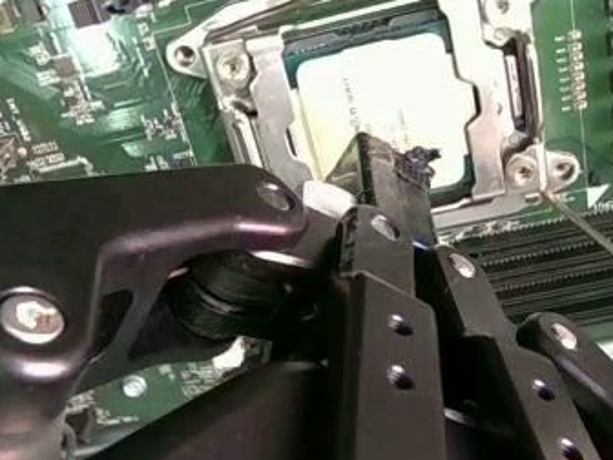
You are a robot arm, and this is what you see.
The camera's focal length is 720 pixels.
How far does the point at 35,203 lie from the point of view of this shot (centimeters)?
8.7 cm.
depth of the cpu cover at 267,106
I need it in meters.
0.189 m.
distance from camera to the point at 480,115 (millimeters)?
188 mm.
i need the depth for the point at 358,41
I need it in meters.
0.183 m.
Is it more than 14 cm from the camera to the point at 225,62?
Yep.
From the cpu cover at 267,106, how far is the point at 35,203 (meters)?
0.109 m.
